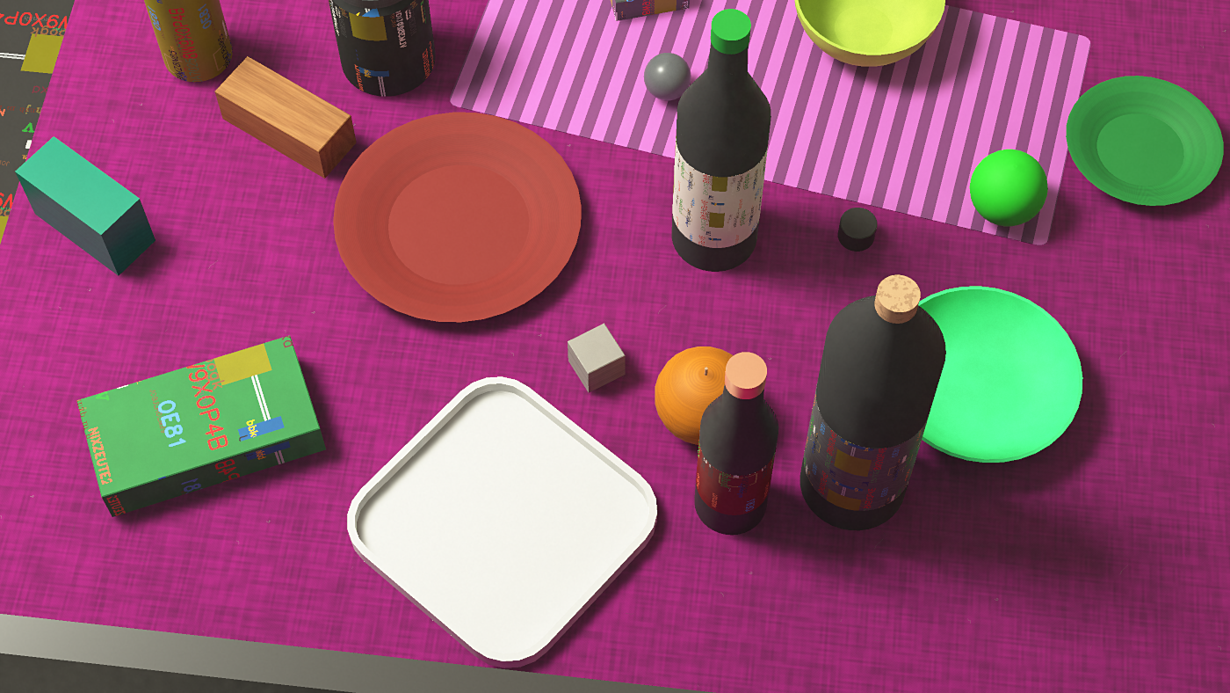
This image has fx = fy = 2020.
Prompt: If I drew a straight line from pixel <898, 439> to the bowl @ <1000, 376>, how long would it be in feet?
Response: 0.8 ft.

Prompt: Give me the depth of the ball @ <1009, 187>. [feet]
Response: 5.7 ft.

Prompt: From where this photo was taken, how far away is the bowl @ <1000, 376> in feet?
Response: 5.6 ft.

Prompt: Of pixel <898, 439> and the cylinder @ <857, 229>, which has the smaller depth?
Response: Pixel <898, 439>.

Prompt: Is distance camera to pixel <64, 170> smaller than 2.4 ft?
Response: Nope.

